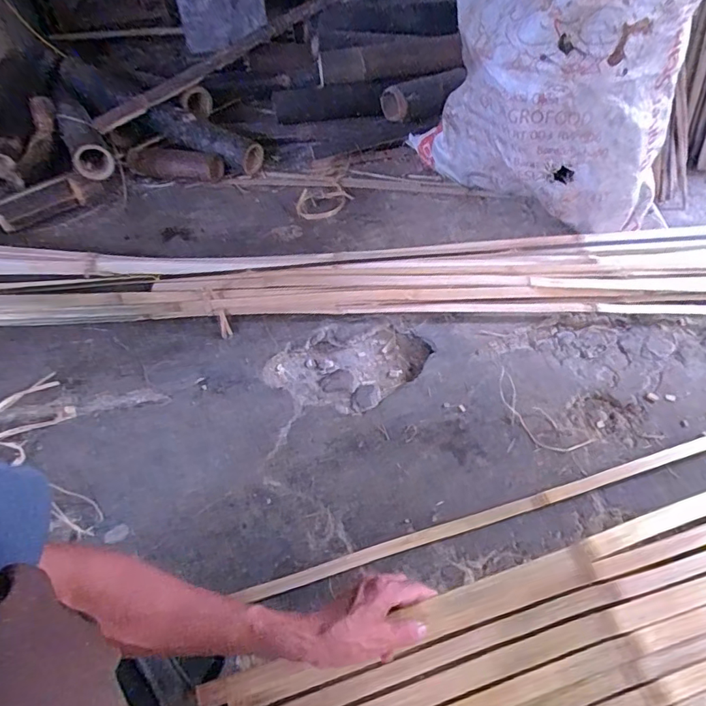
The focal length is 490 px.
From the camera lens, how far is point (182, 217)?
104.0 centimetres

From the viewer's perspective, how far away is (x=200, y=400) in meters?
0.755

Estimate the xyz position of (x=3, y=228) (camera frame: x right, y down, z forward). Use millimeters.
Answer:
(-734, -262, 1024)

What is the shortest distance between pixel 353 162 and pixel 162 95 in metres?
0.475

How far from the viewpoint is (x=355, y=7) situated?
1429mm

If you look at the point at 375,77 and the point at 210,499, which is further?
the point at 375,77

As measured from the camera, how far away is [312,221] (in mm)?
1033

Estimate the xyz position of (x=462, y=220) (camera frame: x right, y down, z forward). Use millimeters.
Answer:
(230, -277, 1018)

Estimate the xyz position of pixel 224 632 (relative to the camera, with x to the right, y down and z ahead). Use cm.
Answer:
(-11.3, 24.6, 43.0)

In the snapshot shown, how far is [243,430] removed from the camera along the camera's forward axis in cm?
72.1

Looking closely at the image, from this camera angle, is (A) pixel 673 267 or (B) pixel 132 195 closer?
(A) pixel 673 267

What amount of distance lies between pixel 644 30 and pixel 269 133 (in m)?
0.897

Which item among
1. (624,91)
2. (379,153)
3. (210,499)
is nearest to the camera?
(210,499)

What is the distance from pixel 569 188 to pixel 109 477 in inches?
35.42

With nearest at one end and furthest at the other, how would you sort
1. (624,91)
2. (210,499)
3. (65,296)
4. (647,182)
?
(210,499) → (624,91) → (65,296) → (647,182)

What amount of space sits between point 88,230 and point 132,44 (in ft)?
3.651

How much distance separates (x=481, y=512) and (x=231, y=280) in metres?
0.577

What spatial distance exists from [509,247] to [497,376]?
0.928 ft

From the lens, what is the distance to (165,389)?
77.4cm

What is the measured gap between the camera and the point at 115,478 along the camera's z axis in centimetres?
68.2

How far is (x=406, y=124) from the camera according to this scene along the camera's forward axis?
1115mm

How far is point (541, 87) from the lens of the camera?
752 millimetres
